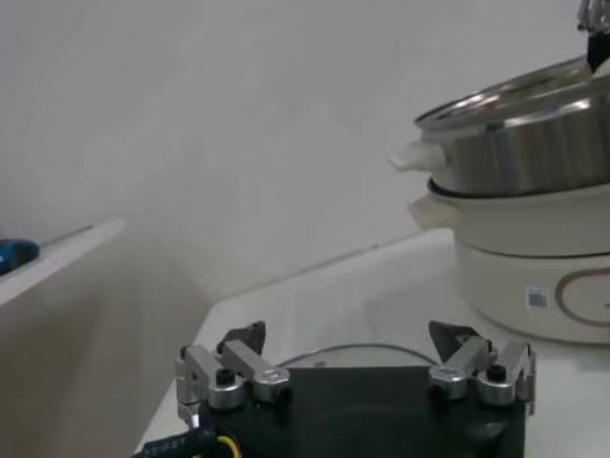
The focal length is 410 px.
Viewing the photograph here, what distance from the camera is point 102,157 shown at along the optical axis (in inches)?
28.19

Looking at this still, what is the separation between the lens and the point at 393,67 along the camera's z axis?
673 millimetres

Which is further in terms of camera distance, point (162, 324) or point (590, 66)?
point (162, 324)

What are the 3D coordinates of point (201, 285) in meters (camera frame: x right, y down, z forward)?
(-0.191, 0.105, 0.772)

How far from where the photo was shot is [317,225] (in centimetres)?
74.3

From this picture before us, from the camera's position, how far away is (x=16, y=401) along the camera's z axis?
0.827 meters

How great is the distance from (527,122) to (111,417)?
90.4 centimetres

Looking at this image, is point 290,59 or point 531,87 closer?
point 531,87

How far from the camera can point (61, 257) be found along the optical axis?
48.7cm

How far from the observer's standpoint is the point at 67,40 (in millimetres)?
672

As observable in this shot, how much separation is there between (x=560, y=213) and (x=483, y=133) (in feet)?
0.275

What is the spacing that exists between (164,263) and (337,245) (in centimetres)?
31.8

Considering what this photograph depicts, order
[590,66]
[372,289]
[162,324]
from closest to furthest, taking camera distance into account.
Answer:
[590,66]
[372,289]
[162,324]

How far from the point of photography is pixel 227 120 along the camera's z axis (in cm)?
69.9

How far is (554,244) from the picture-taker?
0.309m

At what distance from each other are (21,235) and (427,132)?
726mm

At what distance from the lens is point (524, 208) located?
12.34 inches

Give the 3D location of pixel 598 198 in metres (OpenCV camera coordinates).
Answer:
(0.209, -0.022, 0.277)

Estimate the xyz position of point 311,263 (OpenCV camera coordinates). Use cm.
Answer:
(1.2, 6.3, 76.0)

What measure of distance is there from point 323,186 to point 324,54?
0.217m

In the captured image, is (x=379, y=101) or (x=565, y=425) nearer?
(x=565, y=425)

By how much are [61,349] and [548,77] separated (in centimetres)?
92.6

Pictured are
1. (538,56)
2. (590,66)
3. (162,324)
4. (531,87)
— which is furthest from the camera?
(162,324)
